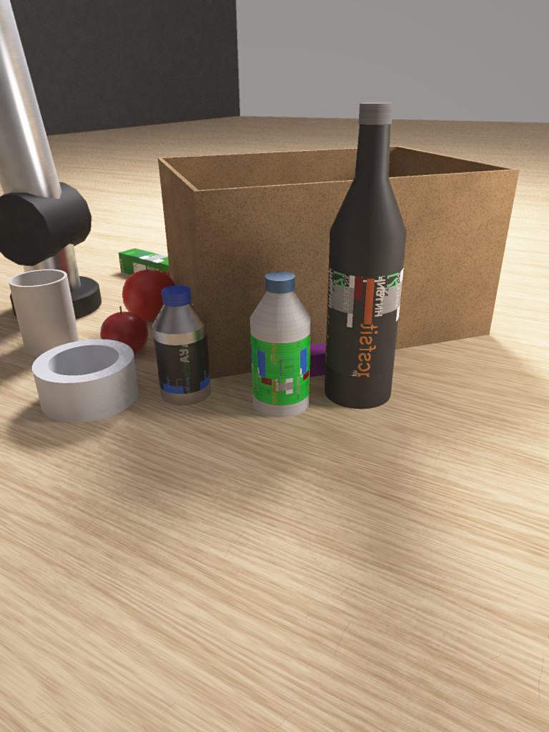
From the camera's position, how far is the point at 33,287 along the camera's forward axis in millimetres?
687

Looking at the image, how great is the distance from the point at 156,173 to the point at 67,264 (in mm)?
1482

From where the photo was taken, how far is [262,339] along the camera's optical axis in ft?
1.825

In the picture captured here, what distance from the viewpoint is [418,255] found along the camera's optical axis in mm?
685

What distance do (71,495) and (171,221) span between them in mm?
432

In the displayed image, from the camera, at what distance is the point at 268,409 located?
591mm

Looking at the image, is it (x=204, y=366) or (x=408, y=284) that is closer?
(x=204, y=366)

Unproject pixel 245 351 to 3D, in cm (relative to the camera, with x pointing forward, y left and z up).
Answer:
(66.9, 3.5, 1.8)

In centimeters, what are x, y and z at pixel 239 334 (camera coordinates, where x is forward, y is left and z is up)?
(65.7, 4.1, 3.8)

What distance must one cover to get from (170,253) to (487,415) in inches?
20.38

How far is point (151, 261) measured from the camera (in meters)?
0.983

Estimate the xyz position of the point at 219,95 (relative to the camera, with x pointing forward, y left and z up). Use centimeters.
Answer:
(526.1, 52.6, 256.9)

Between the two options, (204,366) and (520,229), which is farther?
(520,229)

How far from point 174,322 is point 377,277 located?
0.212 meters

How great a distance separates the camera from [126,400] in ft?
2.003

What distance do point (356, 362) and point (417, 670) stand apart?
0.307 m

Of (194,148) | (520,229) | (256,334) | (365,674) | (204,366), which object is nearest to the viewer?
(365,674)

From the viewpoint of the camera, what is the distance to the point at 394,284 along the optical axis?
550 millimetres

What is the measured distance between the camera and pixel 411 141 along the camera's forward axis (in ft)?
10.294

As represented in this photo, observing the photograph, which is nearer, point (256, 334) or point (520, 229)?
point (256, 334)

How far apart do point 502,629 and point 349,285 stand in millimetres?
320

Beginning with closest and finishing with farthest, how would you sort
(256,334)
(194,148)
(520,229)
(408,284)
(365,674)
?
(365,674) → (256,334) → (408,284) → (520,229) → (194,148)

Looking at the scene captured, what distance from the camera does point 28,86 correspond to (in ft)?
2.421
